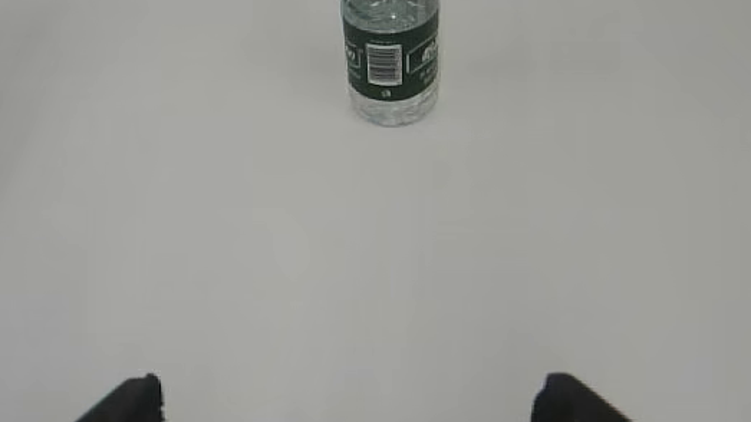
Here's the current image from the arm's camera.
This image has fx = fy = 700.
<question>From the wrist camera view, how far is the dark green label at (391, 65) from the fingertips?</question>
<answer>343 millimeters</answer>
